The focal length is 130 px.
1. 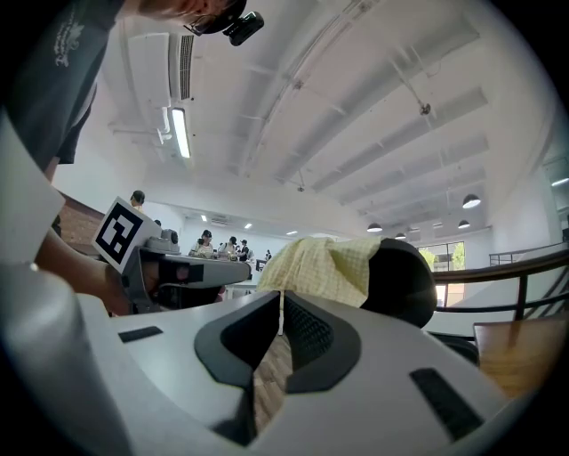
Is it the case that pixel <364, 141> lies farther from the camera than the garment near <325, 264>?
Yes
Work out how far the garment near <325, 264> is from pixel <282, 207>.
About 4.43 metres
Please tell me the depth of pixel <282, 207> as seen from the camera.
About 4.53 metres
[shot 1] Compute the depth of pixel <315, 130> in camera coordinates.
About 2.51 metres
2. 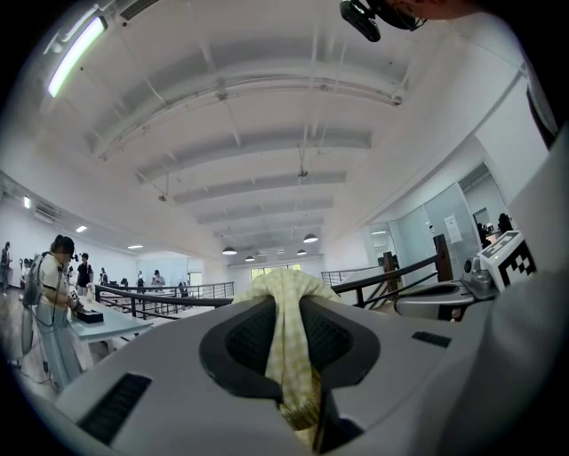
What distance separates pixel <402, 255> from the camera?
About 3.79 metres
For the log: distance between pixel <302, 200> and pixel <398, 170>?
About 3.32 metres
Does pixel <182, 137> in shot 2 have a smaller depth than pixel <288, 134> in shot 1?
Yes
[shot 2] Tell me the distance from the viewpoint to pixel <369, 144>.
About 2.49 metres
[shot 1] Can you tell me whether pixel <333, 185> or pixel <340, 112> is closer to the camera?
Pixel <340, 112>
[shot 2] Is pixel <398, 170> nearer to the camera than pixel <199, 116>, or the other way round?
Pixel <199, 116>
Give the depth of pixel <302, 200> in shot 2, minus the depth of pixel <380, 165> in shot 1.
1.72 metres
